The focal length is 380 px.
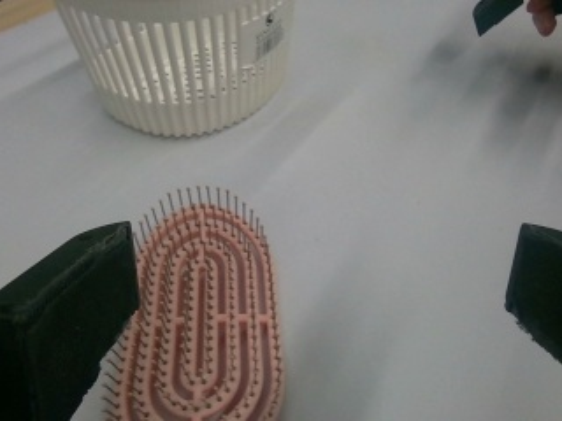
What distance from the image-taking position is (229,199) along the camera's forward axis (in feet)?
0.77

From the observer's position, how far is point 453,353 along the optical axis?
18.6 cm

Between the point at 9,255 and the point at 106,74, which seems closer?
the point at 9,255

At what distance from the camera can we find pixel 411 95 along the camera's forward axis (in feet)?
1.00

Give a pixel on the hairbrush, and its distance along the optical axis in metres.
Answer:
(206, 323), 0.177 metres

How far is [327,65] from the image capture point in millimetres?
323

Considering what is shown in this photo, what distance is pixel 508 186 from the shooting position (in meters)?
0.25

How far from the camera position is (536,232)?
80 millimetres

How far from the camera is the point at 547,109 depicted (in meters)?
0.31

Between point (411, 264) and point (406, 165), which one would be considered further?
point (406, 165)

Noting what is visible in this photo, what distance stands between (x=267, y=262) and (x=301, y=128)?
11.5cm

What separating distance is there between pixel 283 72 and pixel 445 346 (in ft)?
0.72

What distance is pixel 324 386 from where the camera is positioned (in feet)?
0.57

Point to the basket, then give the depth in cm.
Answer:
[176,60], 21.1 cm

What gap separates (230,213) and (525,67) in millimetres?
312

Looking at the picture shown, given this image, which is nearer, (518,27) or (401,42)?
(401,42)

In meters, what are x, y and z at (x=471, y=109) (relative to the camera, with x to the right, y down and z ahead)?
(0.152, -0.081, 0.300)

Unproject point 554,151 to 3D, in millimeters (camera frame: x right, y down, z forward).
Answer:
(202, -44, 276)

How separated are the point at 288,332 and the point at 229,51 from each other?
0.518 feet
